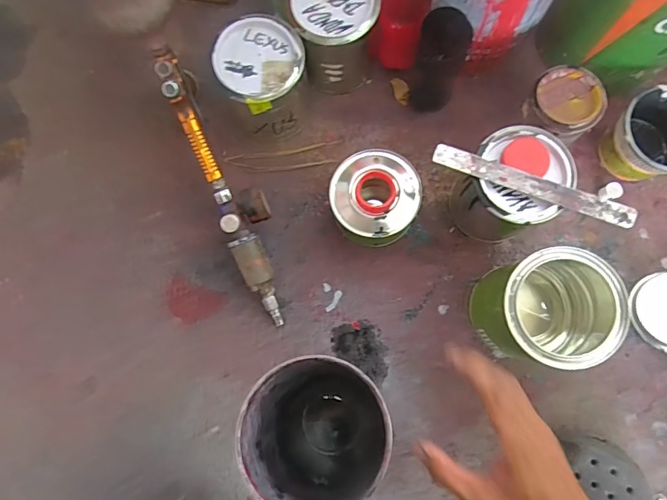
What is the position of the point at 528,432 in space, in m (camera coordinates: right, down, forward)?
(0.151, 0.141, 0.336)

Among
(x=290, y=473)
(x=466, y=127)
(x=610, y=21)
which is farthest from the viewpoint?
(x=466, y=127)

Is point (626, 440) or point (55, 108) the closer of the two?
point (626, 440)

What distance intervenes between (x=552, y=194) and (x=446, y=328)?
0.193 m

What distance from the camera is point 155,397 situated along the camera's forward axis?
1.700ft

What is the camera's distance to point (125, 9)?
430 mm

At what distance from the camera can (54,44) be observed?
0.620m

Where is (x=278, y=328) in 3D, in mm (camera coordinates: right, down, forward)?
(-67, 95, 534)

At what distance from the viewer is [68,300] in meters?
0.555

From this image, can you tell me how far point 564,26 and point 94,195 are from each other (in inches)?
24.61

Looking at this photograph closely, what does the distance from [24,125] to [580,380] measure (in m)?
0.784

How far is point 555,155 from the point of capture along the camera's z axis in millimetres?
439

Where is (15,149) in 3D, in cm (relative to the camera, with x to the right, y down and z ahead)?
(-42.6, -13.5, 60.2)

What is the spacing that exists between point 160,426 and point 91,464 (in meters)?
0.087

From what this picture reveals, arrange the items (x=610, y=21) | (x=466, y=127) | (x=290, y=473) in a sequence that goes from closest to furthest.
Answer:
(x=290, y=473) → (x=610, y=21) → (x=466, y=127)

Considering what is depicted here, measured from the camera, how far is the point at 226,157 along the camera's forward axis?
0.574m

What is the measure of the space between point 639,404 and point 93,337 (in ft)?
2.125

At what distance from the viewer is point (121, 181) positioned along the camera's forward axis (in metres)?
0.587

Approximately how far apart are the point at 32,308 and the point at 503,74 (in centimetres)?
67.4

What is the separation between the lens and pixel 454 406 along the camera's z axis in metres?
0.504

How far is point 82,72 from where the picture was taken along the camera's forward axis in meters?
0.605

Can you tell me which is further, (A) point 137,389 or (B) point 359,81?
(B) point 359,81

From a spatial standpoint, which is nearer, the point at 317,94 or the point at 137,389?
the point at 137,389
